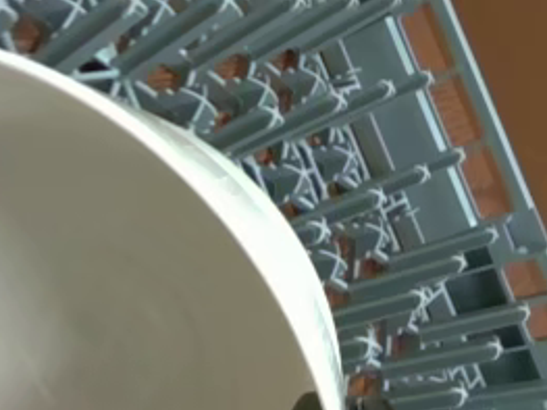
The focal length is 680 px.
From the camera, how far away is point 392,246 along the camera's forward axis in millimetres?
452

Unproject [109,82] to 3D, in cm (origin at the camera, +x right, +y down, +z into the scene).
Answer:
(-7.9, -6.0, 33.6)

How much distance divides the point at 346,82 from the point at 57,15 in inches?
8.88

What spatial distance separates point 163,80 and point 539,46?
1.197 ft

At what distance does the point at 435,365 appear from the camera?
1.368 ft

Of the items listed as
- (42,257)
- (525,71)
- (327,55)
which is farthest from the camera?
(525,71)

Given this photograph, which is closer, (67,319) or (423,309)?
(67,319)

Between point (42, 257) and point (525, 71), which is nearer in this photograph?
point (42, 257)

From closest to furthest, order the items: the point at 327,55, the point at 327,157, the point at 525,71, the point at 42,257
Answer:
the point at 42,257 < the point at 327,157 < the point at 327,55 < the point at 525,71

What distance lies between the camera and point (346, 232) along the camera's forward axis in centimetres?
42.1

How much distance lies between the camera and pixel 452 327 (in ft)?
1.454

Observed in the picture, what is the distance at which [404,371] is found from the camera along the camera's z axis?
0.408 m

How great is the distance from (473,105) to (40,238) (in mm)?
352

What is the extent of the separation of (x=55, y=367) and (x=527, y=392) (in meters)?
0.374

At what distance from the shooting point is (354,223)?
1.394 ft

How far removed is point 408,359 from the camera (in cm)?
41.5

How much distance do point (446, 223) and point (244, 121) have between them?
0.175 metres

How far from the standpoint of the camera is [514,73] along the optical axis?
0.589 metres

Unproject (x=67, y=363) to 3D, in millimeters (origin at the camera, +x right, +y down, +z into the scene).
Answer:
(-44, 34, 150)

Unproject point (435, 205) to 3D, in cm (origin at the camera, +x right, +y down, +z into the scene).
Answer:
(11.3, 0.0, 46.1)

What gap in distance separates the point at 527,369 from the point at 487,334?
1.44 inches

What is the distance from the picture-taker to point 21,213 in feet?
0.457
